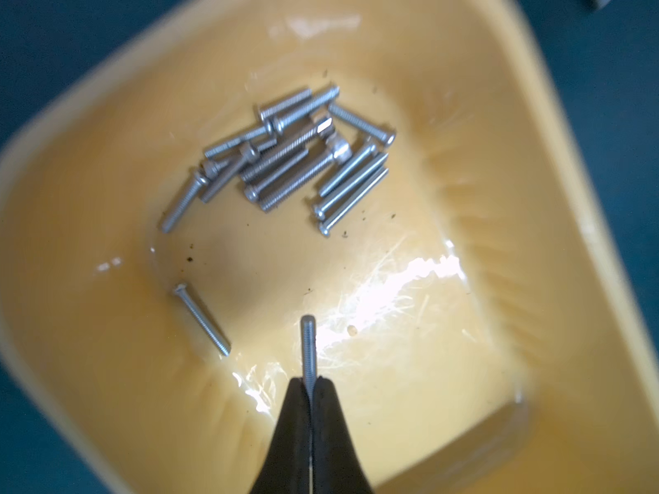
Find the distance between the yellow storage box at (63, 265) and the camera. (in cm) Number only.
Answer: 8.6
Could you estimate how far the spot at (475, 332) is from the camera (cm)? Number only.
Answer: 15.5
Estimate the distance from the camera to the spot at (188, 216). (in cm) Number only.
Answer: 12.9
